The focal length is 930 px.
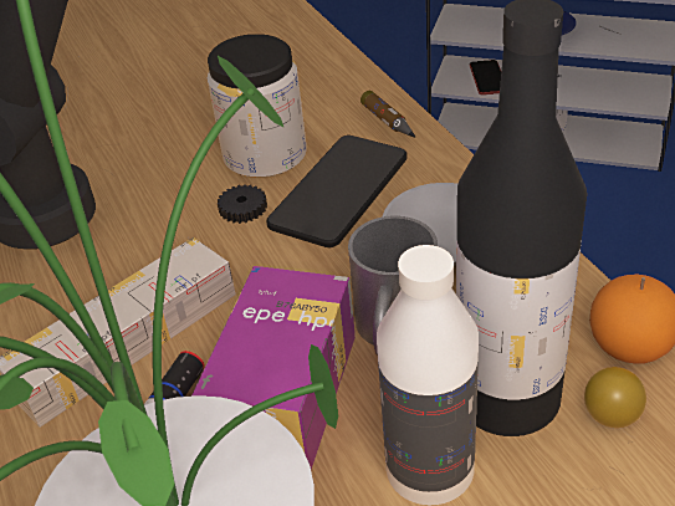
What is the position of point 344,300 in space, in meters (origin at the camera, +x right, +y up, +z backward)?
(0.006, -0.034, -0.671)

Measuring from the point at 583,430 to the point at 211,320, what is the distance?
300 mm

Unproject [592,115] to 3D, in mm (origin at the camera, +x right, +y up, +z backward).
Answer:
(700, 379, -2519)

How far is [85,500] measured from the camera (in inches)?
18.79

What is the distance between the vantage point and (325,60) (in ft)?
3.408

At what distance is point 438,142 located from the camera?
90.5 centimetres

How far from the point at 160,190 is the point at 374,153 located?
204 mm

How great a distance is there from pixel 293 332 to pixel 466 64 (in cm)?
193.8

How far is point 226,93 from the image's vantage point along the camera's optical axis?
2.699ft

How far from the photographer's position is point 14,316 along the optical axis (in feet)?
2.521

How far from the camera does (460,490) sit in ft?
1.979

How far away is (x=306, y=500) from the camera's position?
46.6 cm

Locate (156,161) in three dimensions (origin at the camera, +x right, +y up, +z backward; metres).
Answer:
(-0.177, 0.090, -0.917)

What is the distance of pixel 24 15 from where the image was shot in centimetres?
31.0

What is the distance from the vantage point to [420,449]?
1.853 feet

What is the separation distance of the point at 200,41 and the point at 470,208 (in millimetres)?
647
